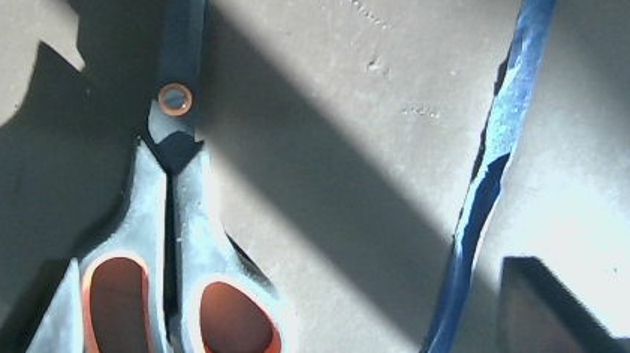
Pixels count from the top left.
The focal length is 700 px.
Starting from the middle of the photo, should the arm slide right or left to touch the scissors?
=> Left.
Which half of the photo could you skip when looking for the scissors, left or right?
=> Right.
